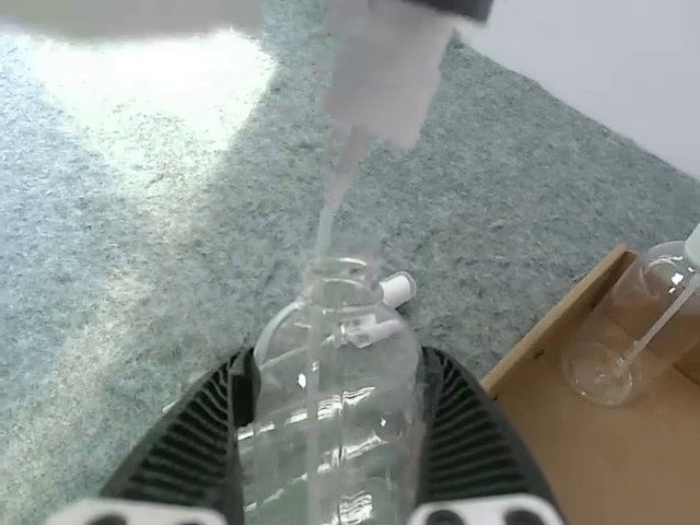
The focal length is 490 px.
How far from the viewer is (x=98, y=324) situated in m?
0.281

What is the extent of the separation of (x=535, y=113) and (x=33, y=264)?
444mm

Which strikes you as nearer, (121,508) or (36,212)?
(121,508)

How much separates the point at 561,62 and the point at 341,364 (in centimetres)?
54.0

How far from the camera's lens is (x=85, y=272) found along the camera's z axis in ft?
0.993

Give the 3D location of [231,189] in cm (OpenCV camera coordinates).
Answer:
(-9.2, -5.3, 35.3)

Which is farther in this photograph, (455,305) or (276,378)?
(455,305)

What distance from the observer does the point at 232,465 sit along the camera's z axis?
90mm

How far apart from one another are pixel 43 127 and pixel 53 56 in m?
0.108

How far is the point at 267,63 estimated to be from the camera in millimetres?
471

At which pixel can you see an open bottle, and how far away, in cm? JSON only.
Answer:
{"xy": [334, 427], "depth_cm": 12.5}

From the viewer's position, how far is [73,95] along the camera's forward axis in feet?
1.322

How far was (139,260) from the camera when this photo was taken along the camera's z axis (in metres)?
0.309

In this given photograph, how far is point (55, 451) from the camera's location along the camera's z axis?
0.777ft

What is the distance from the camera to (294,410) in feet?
0.405

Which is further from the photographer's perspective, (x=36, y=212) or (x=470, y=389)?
(x=36, y=212)

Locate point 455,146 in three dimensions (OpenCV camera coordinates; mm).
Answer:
(87, -107, 448)

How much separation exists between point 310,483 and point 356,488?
0.48 inches
